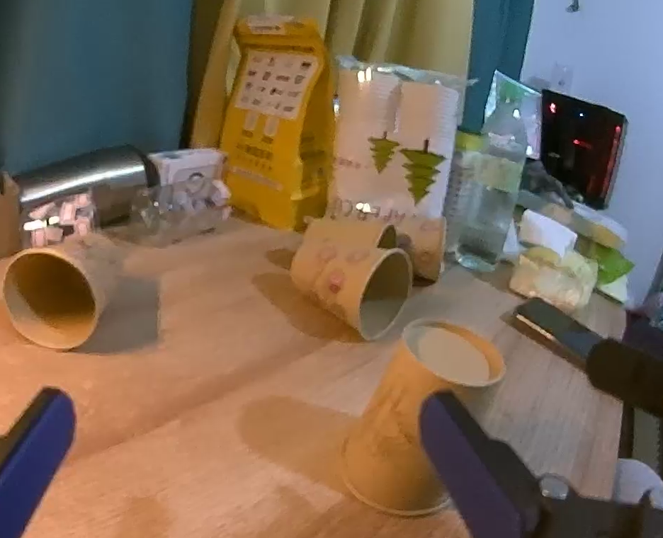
* **closer to camera (pixel (14, 30) vs pixel (458, 522)):** pixel (458, 522)
* **nearer the camera, the paper cup at (409, 420) or pixel (20, 365):** paper cup at (409, 420)
* **the wooden table at (175, 525) camera depth (meters):** 0.162
* **closest between pixel (294, 444) and pixel (33, 236):** pixel (294, 444)
* **sensor-to-pixel (193, 114) distance (meters):** 0.554
* **the paper cup at (409, 420) → the wooden table at (175, 525) length (meters):** 0.115
